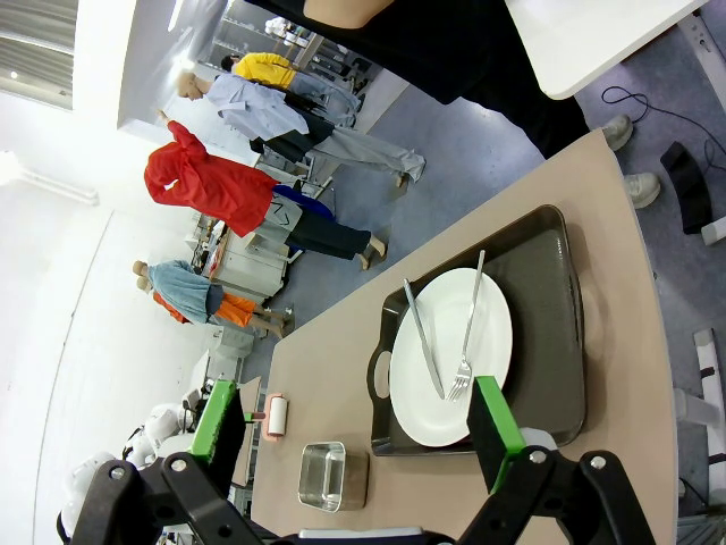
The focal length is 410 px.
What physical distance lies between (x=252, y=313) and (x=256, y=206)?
6.244 ft

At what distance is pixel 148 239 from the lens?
16.125ft

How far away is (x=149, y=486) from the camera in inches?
3.39

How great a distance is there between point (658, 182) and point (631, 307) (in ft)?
3.658

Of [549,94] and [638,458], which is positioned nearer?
[638,458]

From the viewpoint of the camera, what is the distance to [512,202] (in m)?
0.573

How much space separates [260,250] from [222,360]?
1.773 meters

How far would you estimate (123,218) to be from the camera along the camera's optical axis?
187.17 inches

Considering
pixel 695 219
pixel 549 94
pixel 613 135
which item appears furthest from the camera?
pixel 613 135

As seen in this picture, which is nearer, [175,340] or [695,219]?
[695,219]

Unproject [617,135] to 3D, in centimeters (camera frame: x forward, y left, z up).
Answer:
(129.3, -96.4, 54.7)

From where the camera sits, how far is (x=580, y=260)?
439 millimetres

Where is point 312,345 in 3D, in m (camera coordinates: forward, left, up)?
(1.061, 0.135, -0.172)

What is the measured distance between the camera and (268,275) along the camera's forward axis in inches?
175.04

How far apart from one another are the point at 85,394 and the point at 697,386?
5237mm

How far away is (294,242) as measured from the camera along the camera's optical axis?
8.886 feet

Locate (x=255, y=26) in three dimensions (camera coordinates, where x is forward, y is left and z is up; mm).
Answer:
(4136, 1288, 3001)

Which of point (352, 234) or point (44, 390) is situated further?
point (44, 390)

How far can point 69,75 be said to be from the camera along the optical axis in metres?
3.431

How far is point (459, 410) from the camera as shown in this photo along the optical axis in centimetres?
51.2

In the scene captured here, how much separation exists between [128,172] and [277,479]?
4.703 m

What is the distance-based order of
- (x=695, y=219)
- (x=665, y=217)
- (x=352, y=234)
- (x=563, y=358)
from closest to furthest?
(x=563, y=358) → (x=695, y=219) → (x=665, y=217) → (x=352, y=234)

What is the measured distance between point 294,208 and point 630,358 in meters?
2.428
